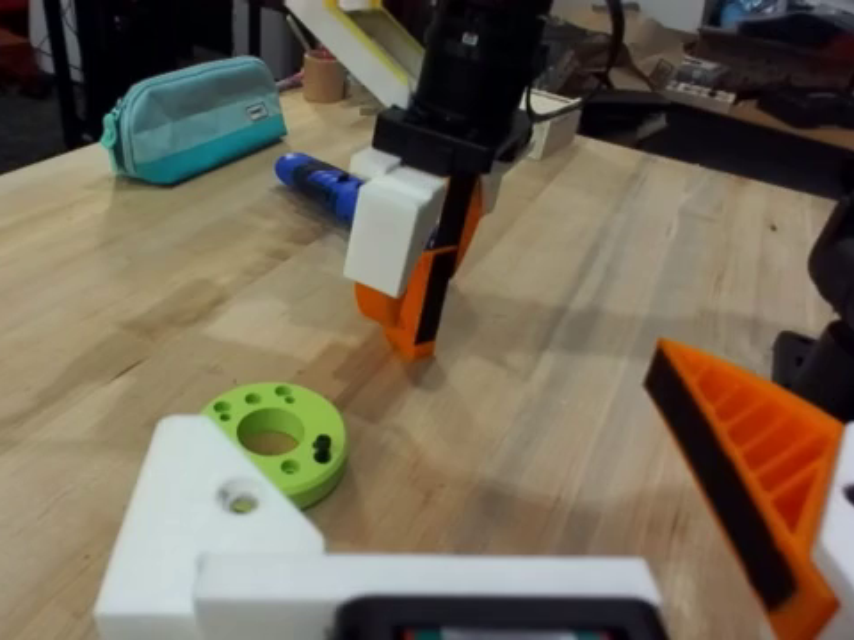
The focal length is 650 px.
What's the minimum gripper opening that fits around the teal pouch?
3.9 in
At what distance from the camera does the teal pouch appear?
25.2 in
